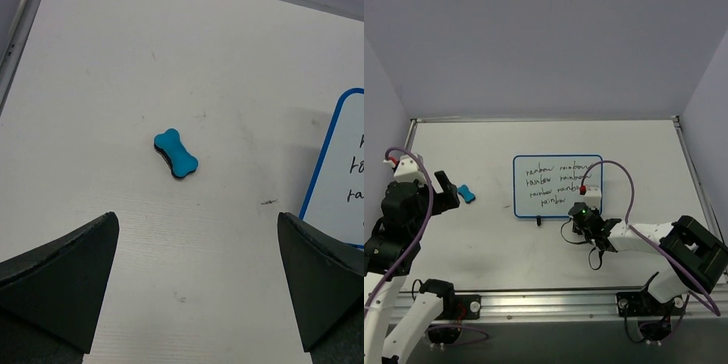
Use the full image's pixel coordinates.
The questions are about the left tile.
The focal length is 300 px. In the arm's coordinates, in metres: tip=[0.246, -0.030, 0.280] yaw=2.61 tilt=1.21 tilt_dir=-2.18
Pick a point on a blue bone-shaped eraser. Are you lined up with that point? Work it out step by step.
Blue bone-shaped eraser: at (175, 154)
Where the gripper would land, going straight down: (168, 258)
Gap right in the picture ≈ 0.002 m
Gap up in the picture ≈ 0.143 m
Picture right, in the arm's axes = (cos(yaw), sin(yaw)) = (cos(2.61), sin(2.61)) = (-0.862, 0.507)
Picture up, in the arm's axes = (-sin(yaw), cos(yaw)) = (-0.507, -0.862)
Move = gap right × picture right + gap up × picture up = 0.002 × (-0.862, 0.507) + 0.143 × (-0.507, -0.862) = (-0.074, -0.122) m
New position = tip + move = (0.246, -0.030) + (-0.074, -0.122) = (0.172, -0.152) m
Distance to move = √((-0.074)² + (-0.122)²) = 0.143 m
Lined up (within 0.02 m)? 0.143 ≥ 0.02, so no
